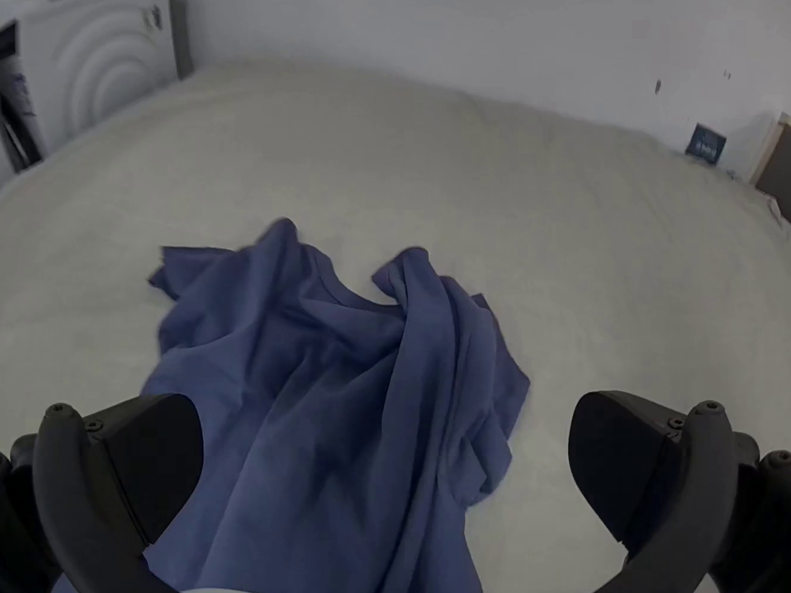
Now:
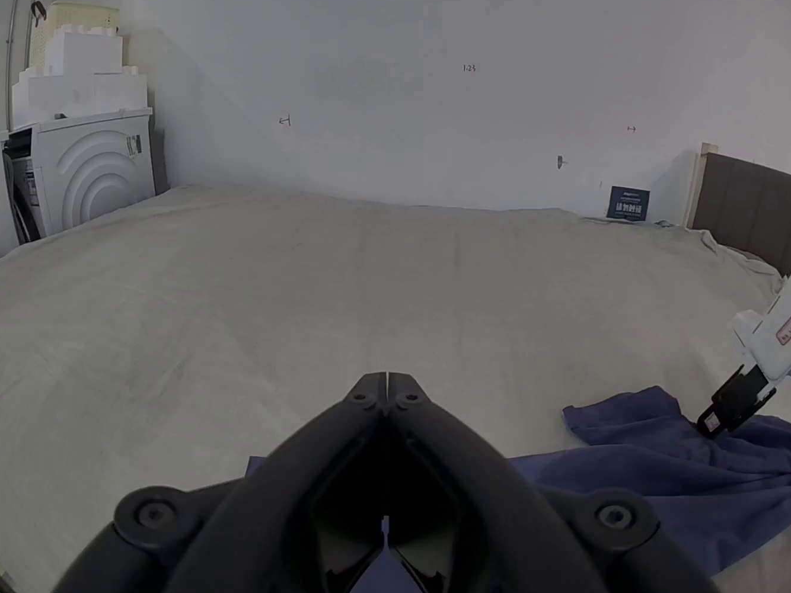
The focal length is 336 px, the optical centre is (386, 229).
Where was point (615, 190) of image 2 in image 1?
[699, 128]
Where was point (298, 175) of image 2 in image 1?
[365, 51]
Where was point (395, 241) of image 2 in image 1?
[525, 156]
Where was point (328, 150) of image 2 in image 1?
[406, 25]
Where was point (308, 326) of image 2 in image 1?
[503, 293]
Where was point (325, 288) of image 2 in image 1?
[490, 226]
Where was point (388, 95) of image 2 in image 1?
out of view
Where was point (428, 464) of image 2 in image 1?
on the gripper
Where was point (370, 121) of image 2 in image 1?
out of view
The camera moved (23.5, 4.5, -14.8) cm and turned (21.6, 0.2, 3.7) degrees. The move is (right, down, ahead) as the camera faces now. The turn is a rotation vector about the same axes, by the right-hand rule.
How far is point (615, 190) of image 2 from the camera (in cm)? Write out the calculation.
Match in image 1: (699, 128)
Lens distortion: too large to triangulate
Estimated depth ≈ 103.1 cm
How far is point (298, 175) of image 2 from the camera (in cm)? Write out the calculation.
Match in image 1: (365, 51)
Lens distortion: too large to triangulate
Estimated depth ≈ 120.9 cm
